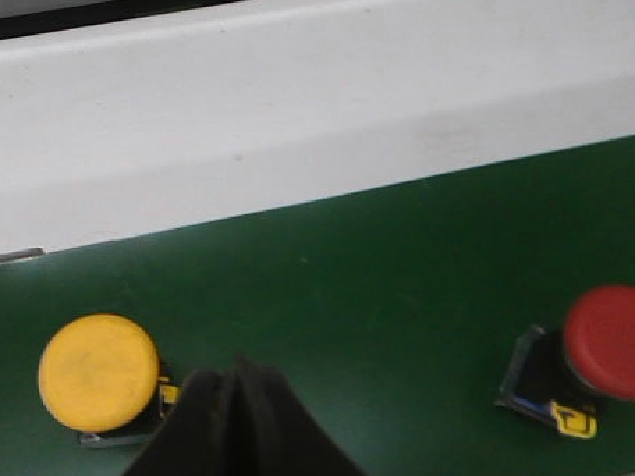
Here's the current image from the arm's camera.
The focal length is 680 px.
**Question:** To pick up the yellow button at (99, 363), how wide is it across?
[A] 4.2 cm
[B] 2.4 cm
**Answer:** A

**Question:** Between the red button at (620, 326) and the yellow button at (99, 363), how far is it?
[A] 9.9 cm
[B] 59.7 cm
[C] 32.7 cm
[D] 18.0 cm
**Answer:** D

